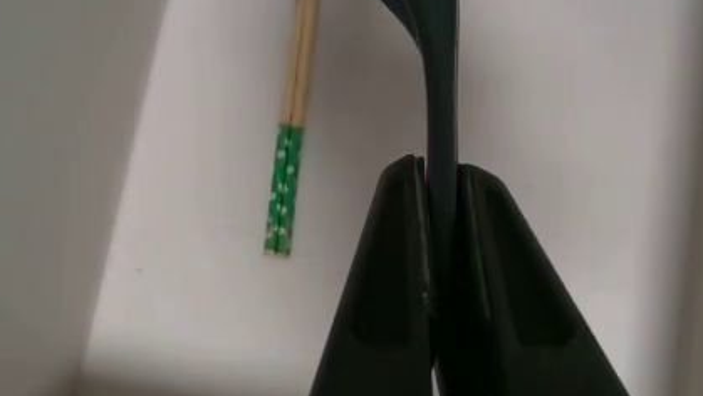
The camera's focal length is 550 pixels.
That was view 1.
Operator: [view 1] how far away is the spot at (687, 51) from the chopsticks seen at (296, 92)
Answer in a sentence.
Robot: Measured in 3D, the distance from the chopsticks seen at (296, 92) to the spot at (687, 51) is 23.7 cm.
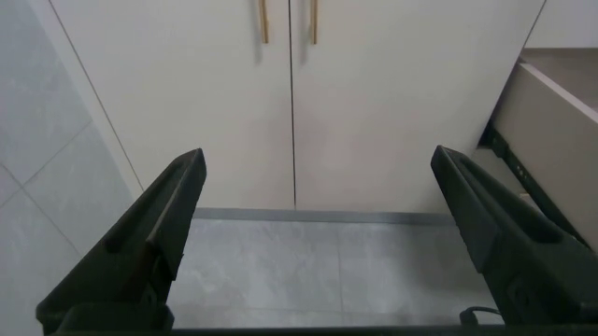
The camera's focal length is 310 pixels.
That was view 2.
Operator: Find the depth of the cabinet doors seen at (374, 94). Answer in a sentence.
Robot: The depth of the cabinet doors seen at (374, 94) is 60.8 cm.
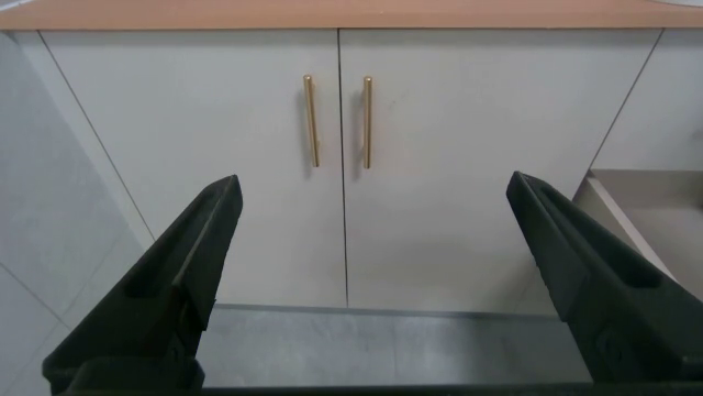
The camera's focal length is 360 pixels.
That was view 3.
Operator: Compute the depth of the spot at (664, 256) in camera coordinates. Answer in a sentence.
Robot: The spot at (664, 256) is at a depth of 67.0 cm.
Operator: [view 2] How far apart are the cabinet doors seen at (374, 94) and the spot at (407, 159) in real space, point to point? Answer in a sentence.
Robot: The estimated distance from the spot at (407, 159) to the cabinet doors seen at (374, 94) is 19.6 cm.
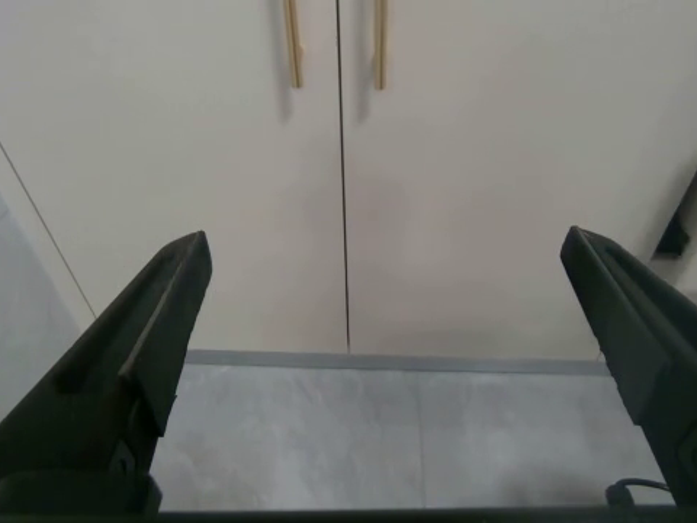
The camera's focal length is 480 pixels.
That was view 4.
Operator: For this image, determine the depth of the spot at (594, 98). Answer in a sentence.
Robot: From where the picture was taken, the spot at (594, 98) is about 49.3 cm away.
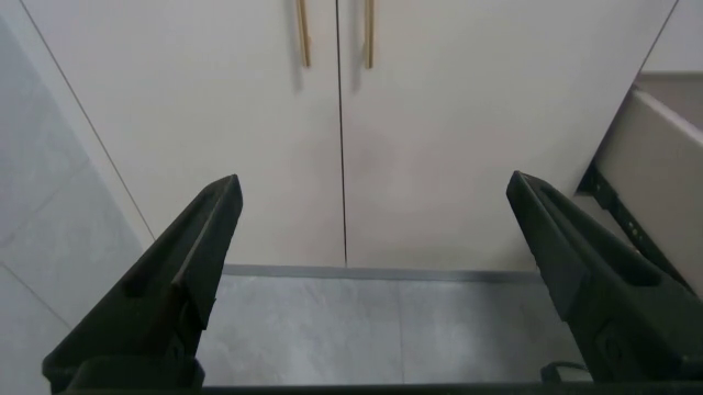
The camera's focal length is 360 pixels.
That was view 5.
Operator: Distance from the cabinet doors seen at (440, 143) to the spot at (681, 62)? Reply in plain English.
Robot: Straight-line distance, the spot at (681, 62) to the cabinet doors seen at (440, 143): 33.4 cm.
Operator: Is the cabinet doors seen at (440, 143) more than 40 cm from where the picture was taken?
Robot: Yes.
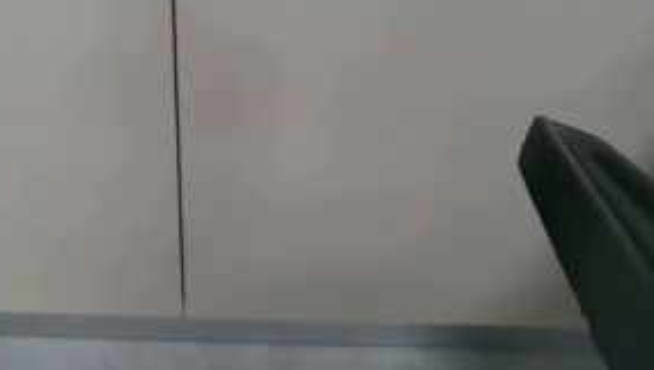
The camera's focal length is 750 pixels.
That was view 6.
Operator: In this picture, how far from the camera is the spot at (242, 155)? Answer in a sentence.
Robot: The camera's distance to the spot at (242, 155) comes out to 64.8 cm.
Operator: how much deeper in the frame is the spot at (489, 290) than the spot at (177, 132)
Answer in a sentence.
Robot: Along the optical axis, the spot at (489, 290) lies beyond the spot at (177, 132) by 18.0 cm.
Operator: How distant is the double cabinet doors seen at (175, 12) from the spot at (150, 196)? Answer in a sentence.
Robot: Measured point to point, the spot at (150, 196) and the double cabinet doors seen at (175, 12) are 19.1 cm apart.
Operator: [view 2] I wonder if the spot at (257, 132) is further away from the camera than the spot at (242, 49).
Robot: Yes.
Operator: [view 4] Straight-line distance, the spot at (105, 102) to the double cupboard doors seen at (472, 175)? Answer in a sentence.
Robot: The segment joining the spot at (105, 102) and the double cupboard doors seen at (472, 175) has a length of 42.2 cm.
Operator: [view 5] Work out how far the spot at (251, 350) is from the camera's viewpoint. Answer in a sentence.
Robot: The picture puts the spot at (251, 350) at a depth of 78.7 cm.
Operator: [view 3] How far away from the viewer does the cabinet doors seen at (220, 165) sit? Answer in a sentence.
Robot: The estimated depth of the cabinet doors seen at (220, 165) from the camera is 60.9 cm.
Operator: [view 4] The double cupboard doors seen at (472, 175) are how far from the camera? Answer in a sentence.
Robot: The estimated depth of the double cupboard doors seen at (472, 175) from the camera is 56.2 cm.
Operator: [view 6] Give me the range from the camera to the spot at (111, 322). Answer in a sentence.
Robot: The camera is separated from the spot at (111, 322) by 87.2 cm.
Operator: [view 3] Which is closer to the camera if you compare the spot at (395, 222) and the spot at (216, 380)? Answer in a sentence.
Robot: Of the spot at (395, 222) and the spot at (216, 380), nearest the camera position is the spot at (395, 222).
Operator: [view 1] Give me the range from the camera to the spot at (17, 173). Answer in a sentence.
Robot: The range from the camera to the spot at (17, 173) is 24.1 cm.
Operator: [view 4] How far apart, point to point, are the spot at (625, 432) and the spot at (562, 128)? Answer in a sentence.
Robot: The distance separating the spot at (625, 432) and the spot at (562, 128) is roughly 57.6 cm.
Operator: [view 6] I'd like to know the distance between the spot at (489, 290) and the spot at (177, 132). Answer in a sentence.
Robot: The straight-line distance between the spot at (489, 290) and the spot at (177, 132) is 37.2 cm.
